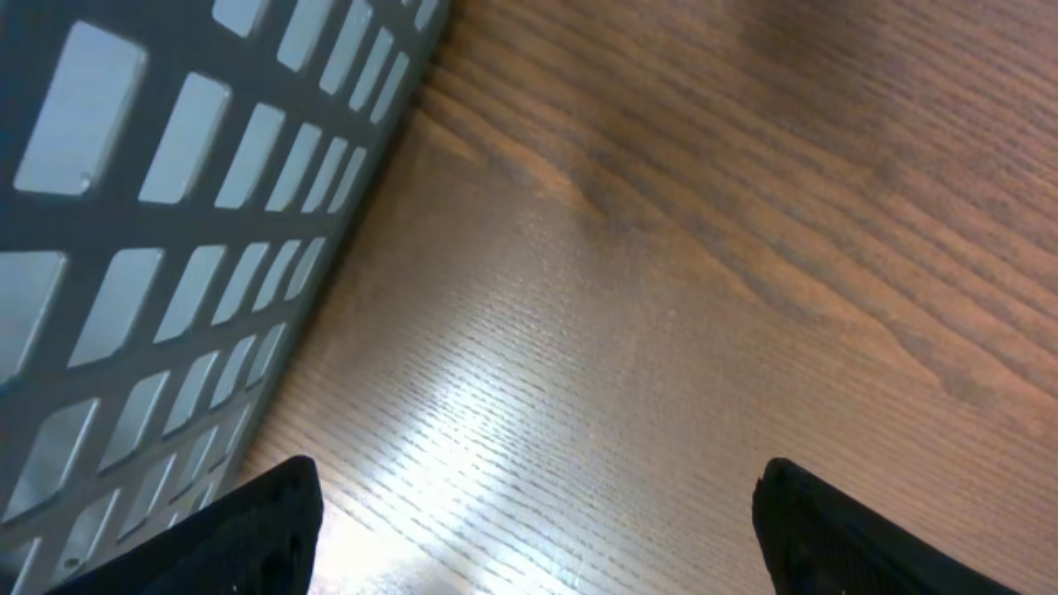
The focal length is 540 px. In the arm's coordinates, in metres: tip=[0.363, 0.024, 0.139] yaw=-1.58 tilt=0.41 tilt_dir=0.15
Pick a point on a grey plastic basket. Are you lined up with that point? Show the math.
Grey plastic basket: at (200, 113)
Going straight down, the gripper lands at: (553, 356)
Gap right in the image: about -0.064 m
Gap up in the image: about 0.069 m
Image right, in the arm's axes = (cos(yaw), sin(yaw)) = (cos(-1.58), sin(-1.58)) = (-0.009, -1.000)
Image up, in the arm's axes = (-sin(yaw), cos(yaw)) = (1.000, -0.009)
Move = gap right * image right + gap up * image up = -0.064 * (-0.009, -1.000) + 0.069 * (1.000, -0.009) = (0.070, 0.063) m
Goal = tip + move = (0.363, 0.024) + (0.070, 0.063) = (0.433, 0.087) m
Distance to move = sqrt(0.070^2 + 0.063^2) = 0.094 m
Lined up (within 0.02 m)? 0.094 >= 0.02, so no
